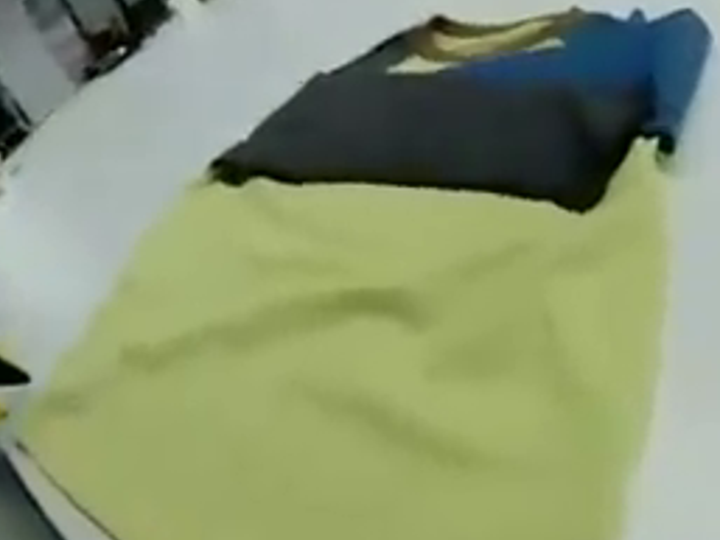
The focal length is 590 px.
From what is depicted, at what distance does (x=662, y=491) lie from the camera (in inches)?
5.61

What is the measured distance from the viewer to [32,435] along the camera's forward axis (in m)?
0.34

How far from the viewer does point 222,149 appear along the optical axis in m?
0.52

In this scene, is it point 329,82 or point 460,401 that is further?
point 329,82

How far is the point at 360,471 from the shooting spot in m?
0.20

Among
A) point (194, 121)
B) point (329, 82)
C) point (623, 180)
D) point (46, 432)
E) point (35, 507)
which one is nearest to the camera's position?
point (623, 180)

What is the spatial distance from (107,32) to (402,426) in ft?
21.50

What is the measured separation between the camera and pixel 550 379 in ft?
0.62

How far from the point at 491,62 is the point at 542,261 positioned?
0.21 metres

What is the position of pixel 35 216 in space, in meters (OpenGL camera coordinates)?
(-0.470, 0.090, -0.764)

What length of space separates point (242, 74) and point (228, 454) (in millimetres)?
566

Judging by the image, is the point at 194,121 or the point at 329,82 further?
the point at 194,121

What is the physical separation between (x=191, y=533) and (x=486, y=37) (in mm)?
392

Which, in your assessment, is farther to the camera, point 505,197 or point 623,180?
point 505,197

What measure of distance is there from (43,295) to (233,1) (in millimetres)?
1034

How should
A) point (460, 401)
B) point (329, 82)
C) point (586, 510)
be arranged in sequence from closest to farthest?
point (586, 510) < point (460, 401) < point (329, 82)

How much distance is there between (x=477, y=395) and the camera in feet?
0.65

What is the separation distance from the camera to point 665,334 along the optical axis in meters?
0.18

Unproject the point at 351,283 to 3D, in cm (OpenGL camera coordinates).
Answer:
(-0.4, -0.6, -27.3)

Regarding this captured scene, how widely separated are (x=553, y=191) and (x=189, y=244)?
24.1cm

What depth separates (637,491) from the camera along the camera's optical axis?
146 millimetres

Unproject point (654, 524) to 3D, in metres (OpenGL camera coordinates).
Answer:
(0.079, -0.069, -0.137)

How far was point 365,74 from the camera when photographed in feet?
1.53
